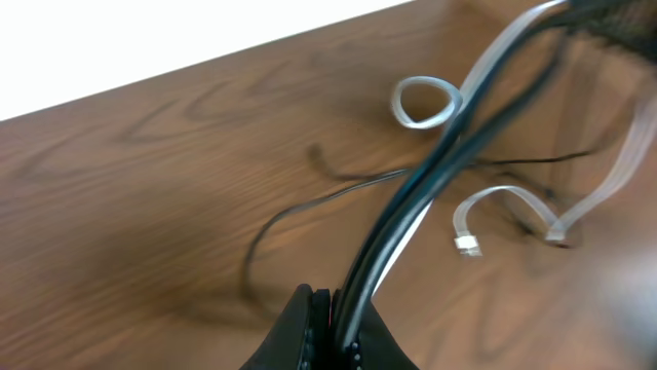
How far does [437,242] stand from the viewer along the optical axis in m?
0.423

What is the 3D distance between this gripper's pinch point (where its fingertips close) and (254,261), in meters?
0.292

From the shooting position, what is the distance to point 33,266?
0.329m

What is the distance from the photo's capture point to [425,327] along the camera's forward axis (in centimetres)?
35.8

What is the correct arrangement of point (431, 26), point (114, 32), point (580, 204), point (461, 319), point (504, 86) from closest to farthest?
1. point (461, 319)
2. point (114, 32)
3. point (580, 204)
4. point (504, 86)
5. point (431, 26)

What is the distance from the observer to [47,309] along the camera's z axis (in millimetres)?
310

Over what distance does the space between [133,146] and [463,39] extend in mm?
696

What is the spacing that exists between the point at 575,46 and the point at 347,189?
69.6cm

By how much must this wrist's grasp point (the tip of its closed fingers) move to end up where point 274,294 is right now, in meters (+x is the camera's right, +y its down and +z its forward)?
(-0.059, 0.082, 0.257)

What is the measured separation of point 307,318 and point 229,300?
297mm

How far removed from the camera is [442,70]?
0.656 meters

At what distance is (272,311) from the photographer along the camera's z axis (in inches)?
13.46

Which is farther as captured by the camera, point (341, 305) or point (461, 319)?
point (461, 319)

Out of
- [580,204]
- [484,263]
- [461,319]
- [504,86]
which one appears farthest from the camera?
[504,86]

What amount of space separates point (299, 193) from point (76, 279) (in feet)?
0.822

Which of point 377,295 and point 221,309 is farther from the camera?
point 377,295

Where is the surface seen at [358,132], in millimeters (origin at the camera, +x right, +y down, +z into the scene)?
(43, -82, 516)

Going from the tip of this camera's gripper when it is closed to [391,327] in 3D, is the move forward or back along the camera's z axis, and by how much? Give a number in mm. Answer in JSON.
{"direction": "forward", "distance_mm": 257}

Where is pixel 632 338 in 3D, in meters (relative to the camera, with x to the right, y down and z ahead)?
(0.356, 0.181, 0.390)

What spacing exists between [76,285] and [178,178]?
0.153 metres

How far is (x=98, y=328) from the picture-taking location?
0.308m

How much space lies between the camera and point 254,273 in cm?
36.2

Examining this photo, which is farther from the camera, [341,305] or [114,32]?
[114,32]

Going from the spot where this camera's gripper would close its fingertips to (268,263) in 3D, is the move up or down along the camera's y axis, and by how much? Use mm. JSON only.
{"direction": "down", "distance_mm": 53}

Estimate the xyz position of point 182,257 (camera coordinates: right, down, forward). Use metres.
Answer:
(-0.161, 0.078, 0.360)

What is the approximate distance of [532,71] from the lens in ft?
2.310

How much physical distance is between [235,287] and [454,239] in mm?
274
